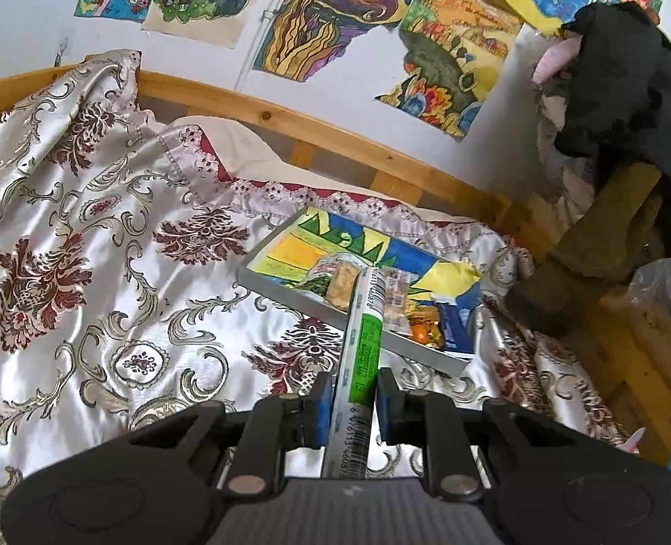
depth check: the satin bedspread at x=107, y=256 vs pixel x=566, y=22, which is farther pixel x=566, y=22
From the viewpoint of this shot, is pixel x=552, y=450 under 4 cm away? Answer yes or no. No.
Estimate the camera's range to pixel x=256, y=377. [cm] 36.6
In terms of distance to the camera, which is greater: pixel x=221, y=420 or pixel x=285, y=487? pixel x=221, y=420
